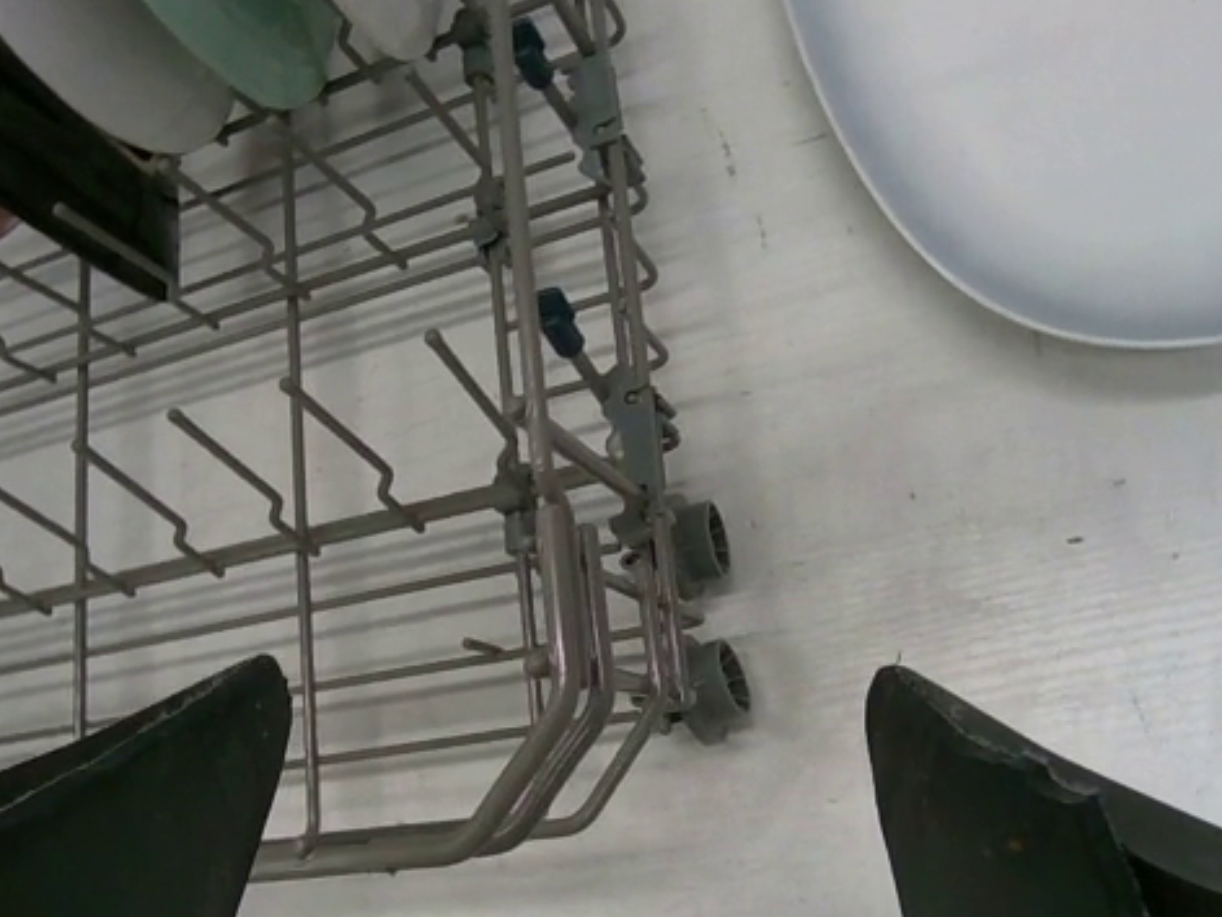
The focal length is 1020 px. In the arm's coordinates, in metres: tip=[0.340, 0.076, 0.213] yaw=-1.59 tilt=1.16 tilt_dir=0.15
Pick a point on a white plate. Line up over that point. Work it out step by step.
White plate: pixel (1143, 141)
Going straight down, the gripper lands at: (819, 769)
Error right in the image ≈ 0.116 m
Error up in the image ≈ 0.198 m
Image right, in the arm's axes = (cos(yaw), sin(yaw)) = (cos(-1.59), sin(-1.59)) = (-0.019, -1.000)
Image up, in the arm's axes = (-sin(yaw), cos(yaw)) = (1.000, -0.019)
Move = error right · image right + error up · image up = 0.116 · (-0.019, -1.000) + 0.198 · (1.000, -0.019) = (0.196, -0.120) m
New position = tip + move = (0.340, 0.076) + (0.196, -0.120) = (0.536, -0.044) m
Distance to move = √(0.196² + (-0.120)²) = 0.230 m
Lined up to begin with (within 0.02 m)? 0.230 ≥ 0.02, so no
